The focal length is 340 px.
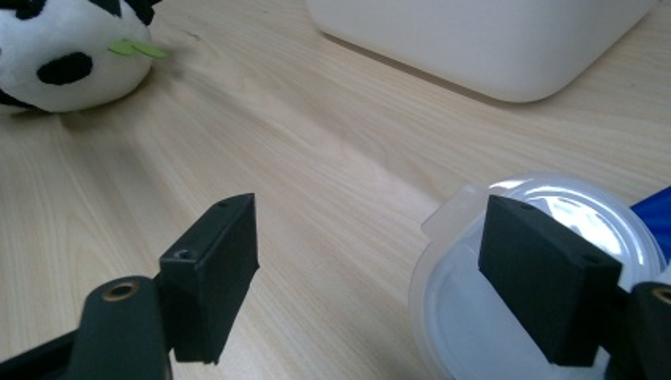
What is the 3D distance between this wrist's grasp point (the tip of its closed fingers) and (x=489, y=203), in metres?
0.039

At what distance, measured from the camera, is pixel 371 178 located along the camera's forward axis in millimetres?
211

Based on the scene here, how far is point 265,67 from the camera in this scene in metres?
0.325

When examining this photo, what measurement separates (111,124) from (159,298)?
325mm

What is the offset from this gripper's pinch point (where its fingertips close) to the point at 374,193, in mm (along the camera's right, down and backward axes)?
(14, -7, -90)

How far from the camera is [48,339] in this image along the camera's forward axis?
0.189 meters

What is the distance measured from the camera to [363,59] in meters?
0.297

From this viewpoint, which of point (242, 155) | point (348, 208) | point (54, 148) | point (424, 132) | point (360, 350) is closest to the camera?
point (360, 350)

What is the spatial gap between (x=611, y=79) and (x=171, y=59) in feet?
1.323

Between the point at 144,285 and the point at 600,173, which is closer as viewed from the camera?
the point at 144,285

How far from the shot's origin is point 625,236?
0.113 meters

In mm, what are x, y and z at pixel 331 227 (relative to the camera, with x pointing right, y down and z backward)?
(-2, 20, -195)

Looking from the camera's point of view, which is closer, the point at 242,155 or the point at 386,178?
the point at 386,178

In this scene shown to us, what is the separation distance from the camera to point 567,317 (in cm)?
6.7

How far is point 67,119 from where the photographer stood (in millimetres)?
347

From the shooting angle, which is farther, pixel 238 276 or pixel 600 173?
pixel 600 173

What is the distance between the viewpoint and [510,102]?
0.700 feet

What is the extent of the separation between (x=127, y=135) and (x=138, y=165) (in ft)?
0.168

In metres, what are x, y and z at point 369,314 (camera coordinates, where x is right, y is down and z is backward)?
(0.016, 0.057, -0.160)

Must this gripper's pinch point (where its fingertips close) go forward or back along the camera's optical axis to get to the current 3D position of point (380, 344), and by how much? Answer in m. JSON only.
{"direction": "forward", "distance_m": 0.038}

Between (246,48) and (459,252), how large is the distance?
325mm

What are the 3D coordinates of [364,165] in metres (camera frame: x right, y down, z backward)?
(0.019, -0.016, -0.219)

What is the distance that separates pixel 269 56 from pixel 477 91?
205mm

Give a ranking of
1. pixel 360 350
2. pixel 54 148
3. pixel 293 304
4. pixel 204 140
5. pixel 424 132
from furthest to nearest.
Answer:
pixel 54 148 > pixel 204 140 > pixel 424 132 > pixel 293 304 > pixel 360 350

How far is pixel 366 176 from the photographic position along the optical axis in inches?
8.38

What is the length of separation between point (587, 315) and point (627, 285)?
2.23 inches

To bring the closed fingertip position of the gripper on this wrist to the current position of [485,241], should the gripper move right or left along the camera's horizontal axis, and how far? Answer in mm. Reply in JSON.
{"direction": "right", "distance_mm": 39}
